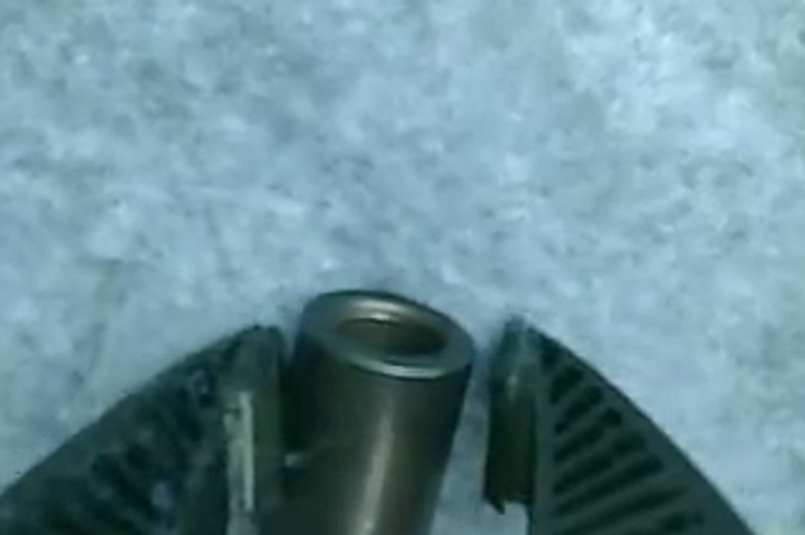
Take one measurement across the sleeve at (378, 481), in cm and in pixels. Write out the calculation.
True span ≈ 1.6 cm
Opposite edges: (284, 457), (441, 497)
Apparent span = √((441 − 284)² + (497 − 457)²) = 162 px
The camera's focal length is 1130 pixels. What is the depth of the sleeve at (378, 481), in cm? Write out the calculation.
Distance = focal length × true span / apparent span = 1130 × 1.6 / 162 = 11.2 cm
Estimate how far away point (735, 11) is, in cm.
11.1
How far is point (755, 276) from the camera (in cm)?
11.9
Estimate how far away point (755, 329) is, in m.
0.121
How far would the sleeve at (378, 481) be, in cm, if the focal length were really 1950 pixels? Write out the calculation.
Distance = focal length × true span / apparent span = 1950 × 1.6 / 162 = 19.3 cm
